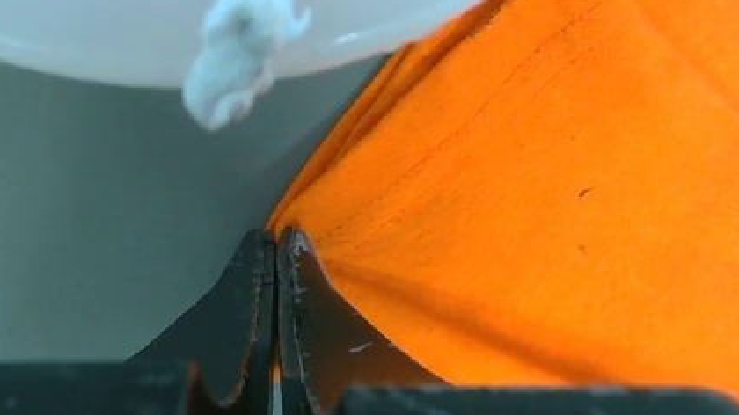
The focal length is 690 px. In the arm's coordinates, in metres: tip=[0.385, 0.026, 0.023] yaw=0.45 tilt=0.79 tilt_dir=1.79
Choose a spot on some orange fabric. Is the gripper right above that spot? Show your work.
Orange fabric: pixel (570, 189)
Spot straight below the gripper: (274, 244)
Offset right in the image ≈ 0.071 m
Offset up in the image ≈ 0.010 m
Image right, in the arm's axes = (cos(yaw), sin(yaw)) = (cos(0.45), sin(0.45)) = (0.900, 0.435)
Image up, in the arm's axes = (-sin(yaw), cos(yaw)) = (-0.435, 0.900)
Move = offset right · image right + offset up · image up = 0.071 · (0.900, 0.435) + 0.010 · (-0.435, 0.900) = (0.060, 0.040) m
Target = tip + move = (0.385, 0.026) + (0.060, 0.040) = (0.445, 0.066) m
Distance to move = √(0.060² + 0.040²) = 0.072 m
Lined up (within 0.02 m)? 0.072 ≥ 0.02, so no
